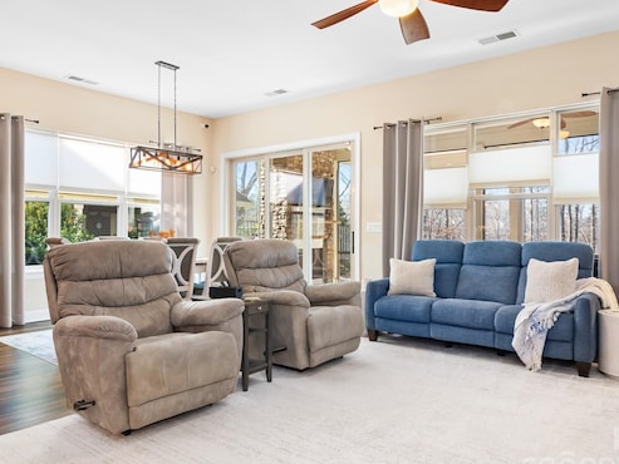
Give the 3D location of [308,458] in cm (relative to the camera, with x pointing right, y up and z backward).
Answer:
(0, -108, -225)

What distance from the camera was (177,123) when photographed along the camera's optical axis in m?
7.59

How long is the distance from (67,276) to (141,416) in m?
1.00

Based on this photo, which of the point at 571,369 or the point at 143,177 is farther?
the point at 143,177

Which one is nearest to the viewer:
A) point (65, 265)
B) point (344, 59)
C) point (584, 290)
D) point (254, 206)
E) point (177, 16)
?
point (65, 265)

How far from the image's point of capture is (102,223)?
684 centimetres

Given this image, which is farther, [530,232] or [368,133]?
[368,133]

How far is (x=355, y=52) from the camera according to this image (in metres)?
5.02

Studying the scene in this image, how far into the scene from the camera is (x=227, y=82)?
6120 millimetres

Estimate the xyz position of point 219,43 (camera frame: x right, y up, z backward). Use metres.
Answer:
(-0.91, 1.92, -4.87)

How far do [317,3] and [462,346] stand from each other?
11.0 feet

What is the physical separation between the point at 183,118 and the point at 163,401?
588 cm

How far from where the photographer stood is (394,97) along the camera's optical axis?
586 centimetres

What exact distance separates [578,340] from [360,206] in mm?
3284

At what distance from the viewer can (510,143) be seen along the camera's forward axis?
16.4ft

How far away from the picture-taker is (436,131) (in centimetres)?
551

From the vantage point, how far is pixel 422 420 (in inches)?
105

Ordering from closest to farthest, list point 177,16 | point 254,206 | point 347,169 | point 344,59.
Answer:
point 177,16
point 344,59
point 347,169
point 254,206

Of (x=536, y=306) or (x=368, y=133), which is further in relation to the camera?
(x=368, y=133)

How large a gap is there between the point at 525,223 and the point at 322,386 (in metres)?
2.98

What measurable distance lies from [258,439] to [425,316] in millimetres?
2264

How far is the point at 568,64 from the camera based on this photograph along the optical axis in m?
4.55

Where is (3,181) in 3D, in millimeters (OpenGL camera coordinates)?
(-3502, 583, -5682)
